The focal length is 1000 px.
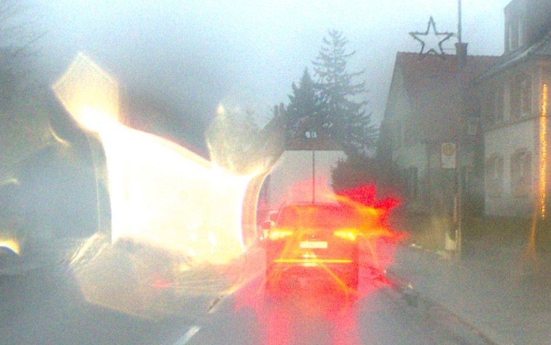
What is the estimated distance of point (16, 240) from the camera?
33.8 meters

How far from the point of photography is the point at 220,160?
23.9 m

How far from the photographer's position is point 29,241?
36218mm

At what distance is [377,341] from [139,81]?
13.4 m

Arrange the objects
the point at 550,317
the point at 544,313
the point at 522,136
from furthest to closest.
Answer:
the point at 522,136 → the point at 544,313 → the point at 550,317

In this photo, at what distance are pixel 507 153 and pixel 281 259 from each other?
77.8 feet

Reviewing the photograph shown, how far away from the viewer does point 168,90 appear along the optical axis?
23.8 meters

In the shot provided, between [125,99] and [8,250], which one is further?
[8,250]

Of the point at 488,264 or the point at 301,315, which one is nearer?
the point at 301,315

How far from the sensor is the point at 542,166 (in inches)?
1397

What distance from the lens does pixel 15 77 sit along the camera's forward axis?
38.5 meters

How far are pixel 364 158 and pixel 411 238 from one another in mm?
16632

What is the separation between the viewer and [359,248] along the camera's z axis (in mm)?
18390

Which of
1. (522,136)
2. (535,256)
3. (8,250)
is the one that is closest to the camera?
(535,256)

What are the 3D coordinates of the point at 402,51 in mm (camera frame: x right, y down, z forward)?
(7614, -6958, 59692)

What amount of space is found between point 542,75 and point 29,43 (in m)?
19.7

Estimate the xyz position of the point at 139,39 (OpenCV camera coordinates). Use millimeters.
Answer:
(-3124, -2910, 23634)

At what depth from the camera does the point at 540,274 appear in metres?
19.9

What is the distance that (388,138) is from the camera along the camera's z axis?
194 ft

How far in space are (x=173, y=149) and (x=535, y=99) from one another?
1728 cm

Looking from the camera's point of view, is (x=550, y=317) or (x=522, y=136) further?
(x=522, y=136)

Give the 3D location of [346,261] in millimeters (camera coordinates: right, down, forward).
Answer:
(1299, 1563, 18340)

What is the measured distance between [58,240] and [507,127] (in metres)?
18.6
